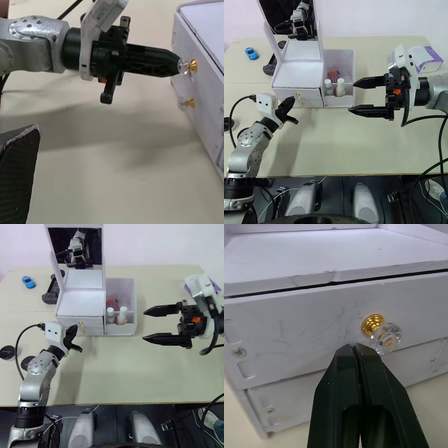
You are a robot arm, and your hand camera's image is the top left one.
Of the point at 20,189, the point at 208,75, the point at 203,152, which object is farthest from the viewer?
the point at 203,152

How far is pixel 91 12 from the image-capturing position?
0.278 m

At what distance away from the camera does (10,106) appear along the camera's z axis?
422 millimetres

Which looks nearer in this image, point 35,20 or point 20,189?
point 20,189

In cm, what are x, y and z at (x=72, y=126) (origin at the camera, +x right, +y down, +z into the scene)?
(-5.2, 1.9, 38.7)

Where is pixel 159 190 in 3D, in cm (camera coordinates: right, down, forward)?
(5.2, 8.6, 31.9)

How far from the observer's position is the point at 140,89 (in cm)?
42.8

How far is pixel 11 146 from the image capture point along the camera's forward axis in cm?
7.8

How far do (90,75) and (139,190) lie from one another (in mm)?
140

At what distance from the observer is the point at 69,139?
1.226ft

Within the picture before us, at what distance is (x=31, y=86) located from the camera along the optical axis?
450 mm

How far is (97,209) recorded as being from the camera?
0.309 m

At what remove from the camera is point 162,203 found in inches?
12.15

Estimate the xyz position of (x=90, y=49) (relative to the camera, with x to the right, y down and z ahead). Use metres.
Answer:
(-0.023, -0.066, 0.307)

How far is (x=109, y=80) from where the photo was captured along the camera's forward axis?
1.055 feet

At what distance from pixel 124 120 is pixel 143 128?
3.0cm

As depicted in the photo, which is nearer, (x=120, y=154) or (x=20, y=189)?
(x=20, y=189)

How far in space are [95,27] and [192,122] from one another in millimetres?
169

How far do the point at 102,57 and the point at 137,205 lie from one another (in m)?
0.162

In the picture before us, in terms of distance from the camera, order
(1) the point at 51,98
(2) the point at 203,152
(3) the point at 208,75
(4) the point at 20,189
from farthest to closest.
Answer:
(1) the point at 51,98 > (2) the point at 203,152 > (3) the point at 208,75 > (4) the point at 20,189

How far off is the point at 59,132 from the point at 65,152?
35mm

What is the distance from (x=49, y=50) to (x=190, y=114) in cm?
18.6

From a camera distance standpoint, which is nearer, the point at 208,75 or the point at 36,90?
the point at 208,75
